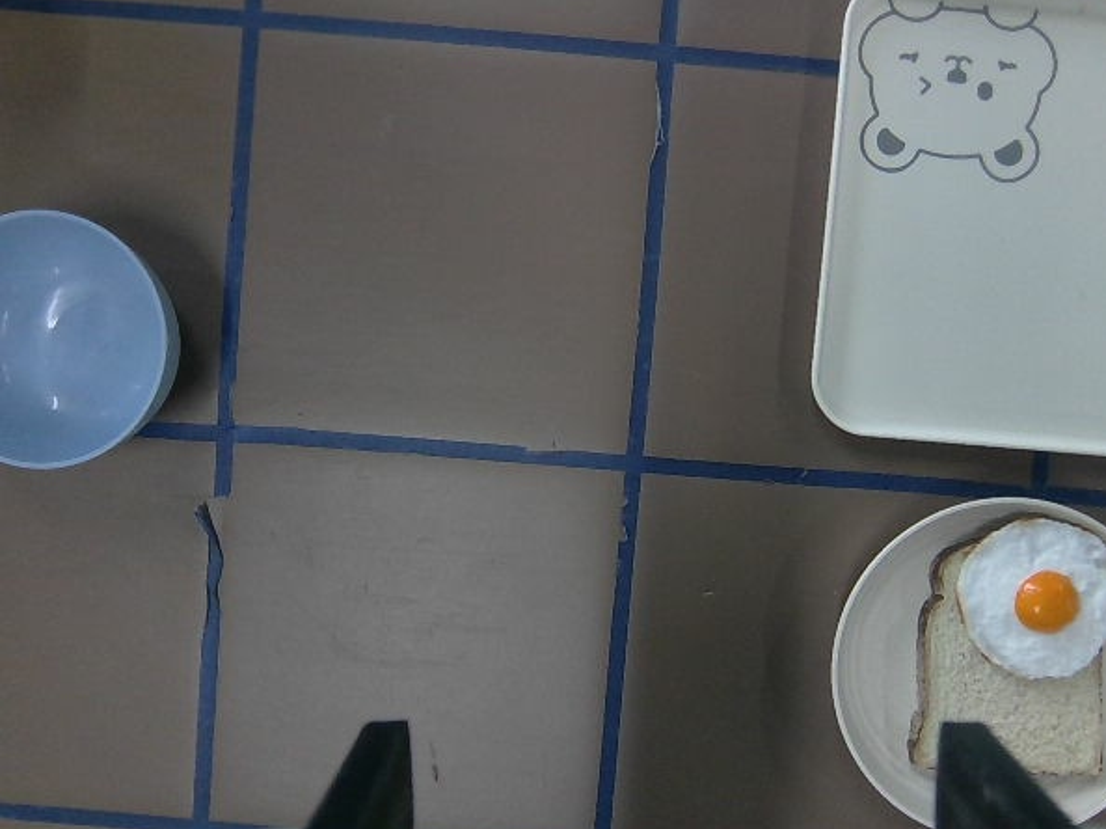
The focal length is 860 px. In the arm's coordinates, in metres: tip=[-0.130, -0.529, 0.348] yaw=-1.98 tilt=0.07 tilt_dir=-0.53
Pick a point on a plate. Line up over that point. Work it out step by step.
Plate: at (876, 673)
Spot straight below the gripper: (617, 510)
Gap right in the image ≈ 0.150 m
Gap up in the image ≈ -0.096 m
Image right, in the arm's axes = (cos(yaw), sin(yaw)) = (cos(-1.98), sin(-1.98)) = (-0.398, -0.917)
Image up, in the arm's axes = (-sin(yaw), cos(yaw)) = (0.917, -0.398)
Move = gap right × image right + gap up × image up = 0.150 × (-0.398, -0.917) + (-0.096) × (0.917, -0.398) = (-0.148, -0.099) m
Target = tip + move = (-0.130, -0.529) + (-0.148, -0.099) = (-0.278, -0.628) m
Distance to move = √((-0.148)² + (-0.099)²) = 0.178 m
Lined up before moving (within 0.02 m)? 0.178 ≥ 0.02, so no
